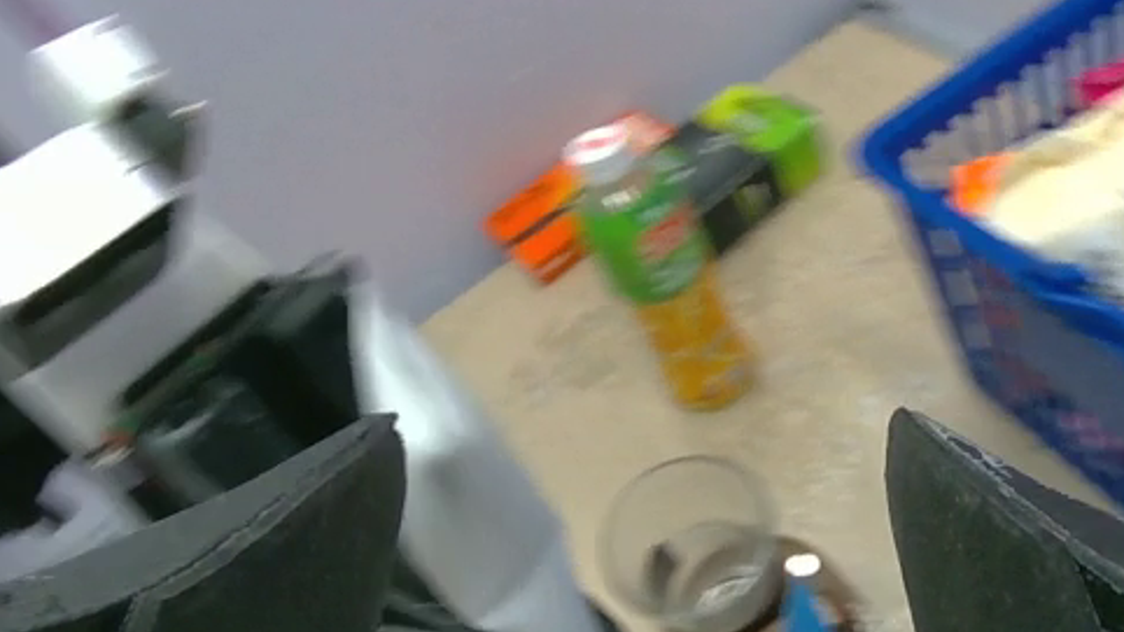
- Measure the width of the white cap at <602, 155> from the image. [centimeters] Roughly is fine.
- 3 cm
